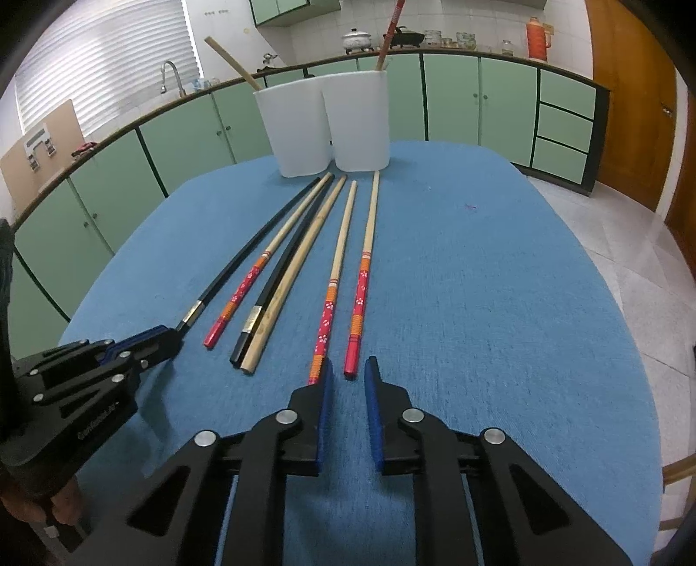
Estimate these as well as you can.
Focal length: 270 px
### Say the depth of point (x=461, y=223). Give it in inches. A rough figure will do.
Point (x=461, y=223) is at a depth of 8 inches.

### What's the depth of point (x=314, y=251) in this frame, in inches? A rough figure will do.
From where the picture was taken, point (x=314, y=251) is about 8 inches away.

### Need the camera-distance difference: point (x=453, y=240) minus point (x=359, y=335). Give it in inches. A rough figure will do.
Depth-wise, point (x=453, y=240) exceeds point (x=359, y=335) by 2 inches.

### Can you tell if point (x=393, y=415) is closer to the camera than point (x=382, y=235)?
Yes.

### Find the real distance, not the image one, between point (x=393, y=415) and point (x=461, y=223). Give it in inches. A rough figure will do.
A string stretched from point (x=393, y=415) to point (x=461, y=223) would measure 7 inches.

